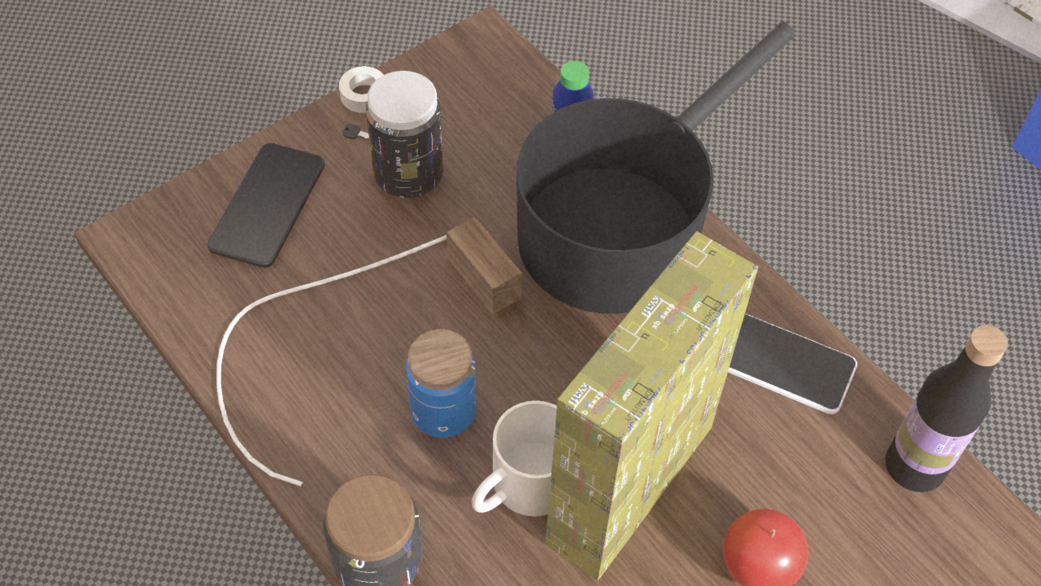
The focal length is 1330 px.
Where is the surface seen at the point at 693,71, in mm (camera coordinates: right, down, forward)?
(352, -451, 2707)

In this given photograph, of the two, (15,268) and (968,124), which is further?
(968,124)

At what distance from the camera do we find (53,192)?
2507 mm

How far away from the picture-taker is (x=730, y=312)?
1087 millimetres

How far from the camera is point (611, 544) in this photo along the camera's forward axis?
1189 millimetres

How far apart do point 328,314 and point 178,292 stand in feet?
0.531

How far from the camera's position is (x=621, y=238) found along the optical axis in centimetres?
143.9

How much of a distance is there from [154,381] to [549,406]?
4.069ft

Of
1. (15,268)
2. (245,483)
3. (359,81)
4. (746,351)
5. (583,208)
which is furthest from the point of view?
(15,268)

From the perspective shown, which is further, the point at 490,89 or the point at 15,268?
the point at 15,268

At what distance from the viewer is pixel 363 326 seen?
4.514 feet

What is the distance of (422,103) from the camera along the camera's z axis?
1375 millimetres

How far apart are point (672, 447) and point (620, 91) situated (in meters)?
1.581

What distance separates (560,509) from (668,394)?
177 mm

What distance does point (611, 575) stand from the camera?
123.1 centimetres

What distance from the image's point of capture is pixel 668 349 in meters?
1.037

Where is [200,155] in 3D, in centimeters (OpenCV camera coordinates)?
(-61.8, -26.6, 256.4)
